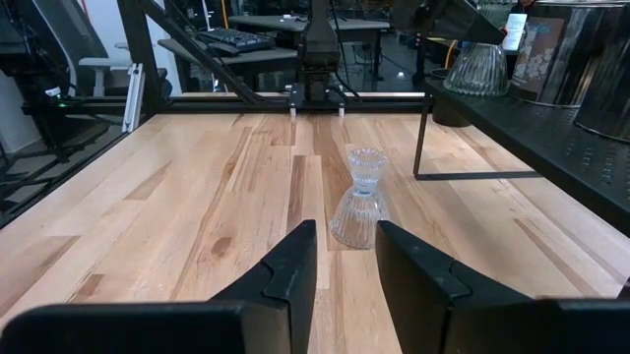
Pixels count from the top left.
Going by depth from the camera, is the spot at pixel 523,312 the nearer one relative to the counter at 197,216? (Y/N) Y
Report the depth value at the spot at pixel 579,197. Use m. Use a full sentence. Seen from the camera, the spot at pixel 579,197 lies at a depth of 0.187 m.
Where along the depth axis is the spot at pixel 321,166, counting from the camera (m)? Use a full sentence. Measured from the camera, the spot at pixel 321,166 is 0.502 m away.
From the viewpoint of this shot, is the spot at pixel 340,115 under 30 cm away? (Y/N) N
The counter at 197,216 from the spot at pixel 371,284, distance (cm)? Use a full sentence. A string stretched from the counter at 197,216 to the spot at pixel 371,284 would measure 22.0 cm.
